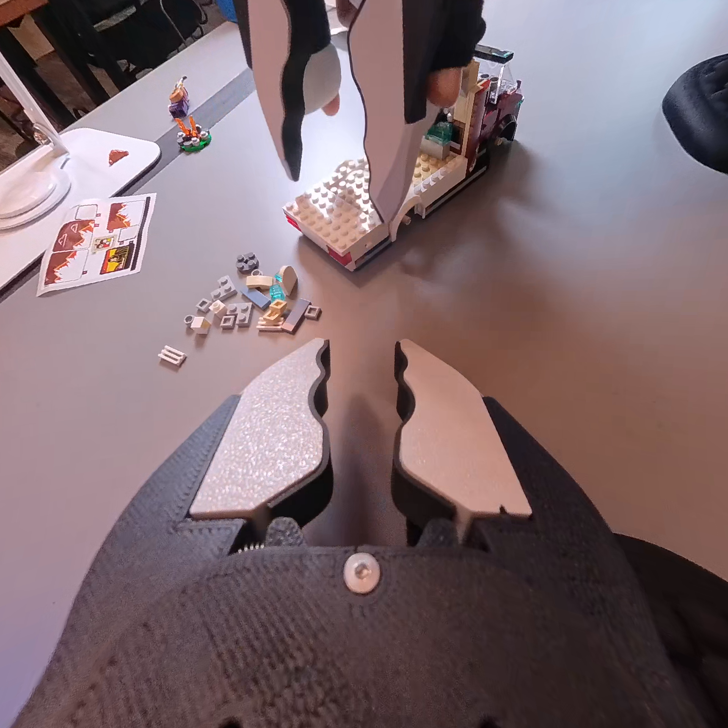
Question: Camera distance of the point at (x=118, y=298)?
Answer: 221 mm

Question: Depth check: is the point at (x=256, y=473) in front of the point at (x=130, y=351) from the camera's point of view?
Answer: yes

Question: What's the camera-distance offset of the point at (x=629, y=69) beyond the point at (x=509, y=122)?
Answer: 41 mm

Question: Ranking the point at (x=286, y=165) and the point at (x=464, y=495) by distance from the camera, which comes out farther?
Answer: the point at (x=286, y=165)

